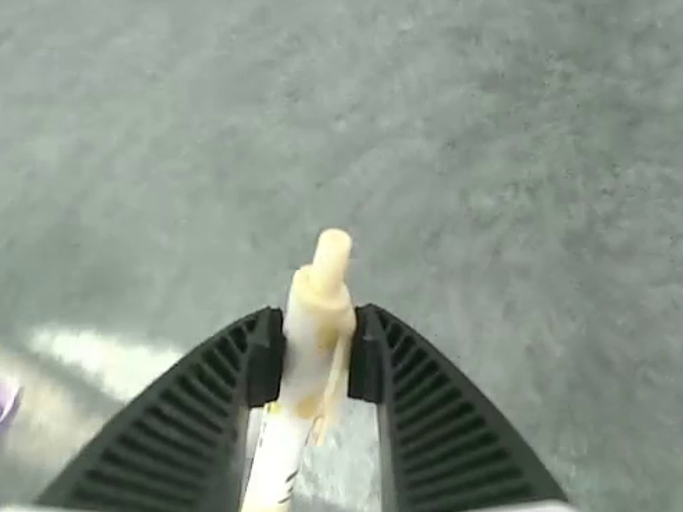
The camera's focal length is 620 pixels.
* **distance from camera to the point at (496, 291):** 11.6 inches
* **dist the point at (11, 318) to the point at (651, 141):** 12.7 inches
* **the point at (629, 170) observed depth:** 11.6 inches
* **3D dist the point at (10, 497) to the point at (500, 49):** 12.7 inches
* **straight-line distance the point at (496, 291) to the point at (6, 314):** 9.5 inches
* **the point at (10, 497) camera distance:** 12.2 inches
